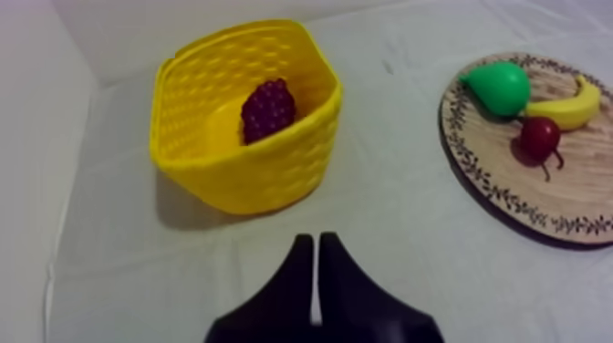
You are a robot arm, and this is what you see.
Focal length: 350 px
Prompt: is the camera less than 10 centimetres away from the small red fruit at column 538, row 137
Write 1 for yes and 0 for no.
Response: 0

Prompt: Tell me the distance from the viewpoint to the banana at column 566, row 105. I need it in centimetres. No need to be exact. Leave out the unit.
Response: 35

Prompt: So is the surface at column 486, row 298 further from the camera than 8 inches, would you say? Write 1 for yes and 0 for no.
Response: 1

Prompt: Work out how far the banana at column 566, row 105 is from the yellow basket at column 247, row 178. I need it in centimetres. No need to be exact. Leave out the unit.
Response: 39

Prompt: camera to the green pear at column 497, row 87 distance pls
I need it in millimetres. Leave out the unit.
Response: 370

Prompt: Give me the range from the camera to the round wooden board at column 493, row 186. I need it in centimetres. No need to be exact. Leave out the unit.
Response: 33

